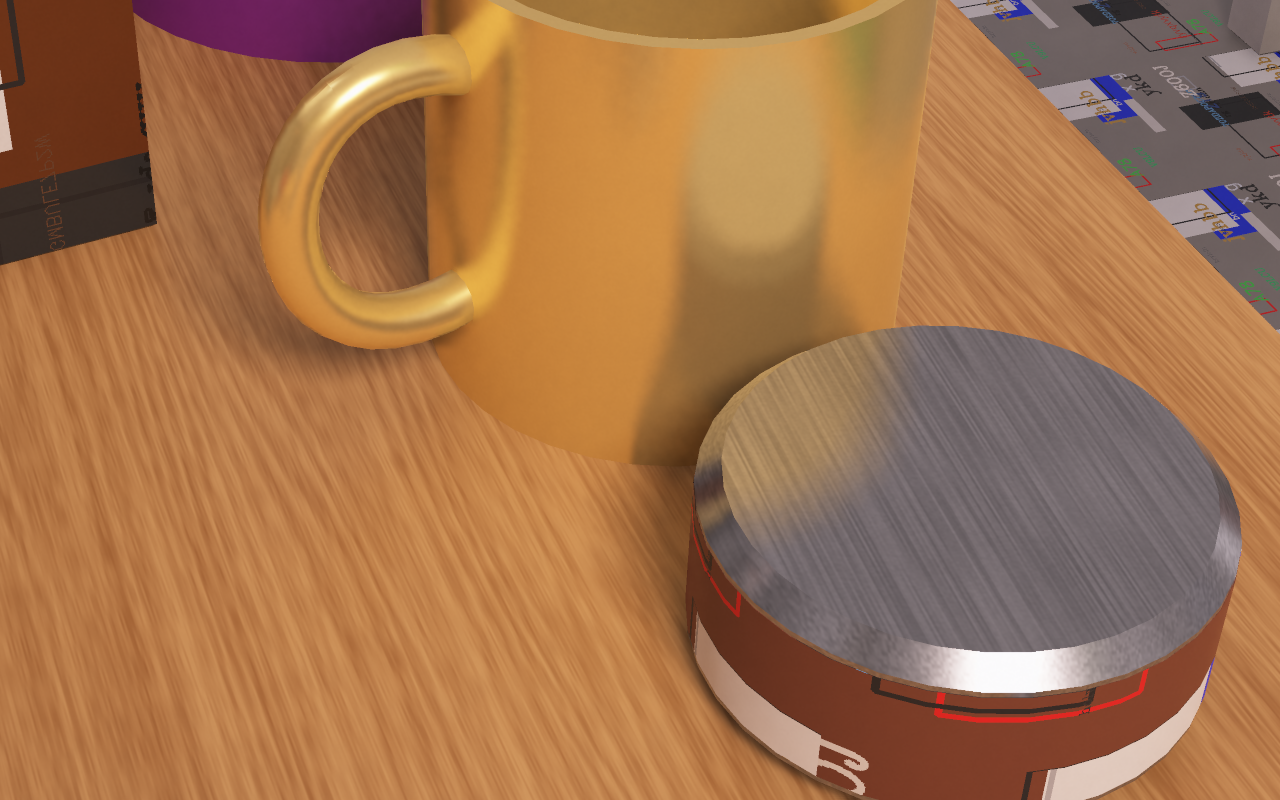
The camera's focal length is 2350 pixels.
Prompt: Say the depth of the can at (958, 567).
A: 34.7cm B: 23.7cm
Response: A

Prompt: Which sits closer to the camera, the point at (846, 5) or the point at (979, 589), in this frame?
A: the point at (846, 5) B: the point at (979, 589)
Response: B

Prompt: Tell me the distance from the camera to the point at (325, 94).
A: 26.0cm B: 37.5cm
Response: B

Prompt: Along the viewing direction, how far away is the mug at (624, 201)?
A: 38.2cm B: 24.5cm C: 15.8cm
Response: A

Prompt: What's the distance from my viewpoint to the point at (808, 501)?
A: 65.0cm B: 35.7cm
Response: B

Prompt: If I'm looking through this camera, how far away is the point at (510, 161)?
A: 75.9cm B: 38.7cm
Response: B

